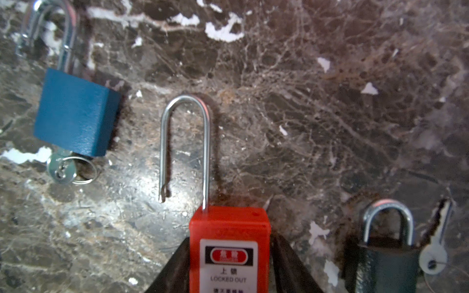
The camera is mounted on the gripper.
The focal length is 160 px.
Should the hand be moved left or right to match up with the shackle at (184, 98)?

Left

Self-check: in my camera frame, up or down to aim at the red lock at (230, 232)?

Up

Given the wrist camera frame, should the end effector be moved up or down to point directly at the shackle at (184, 98)?

Up

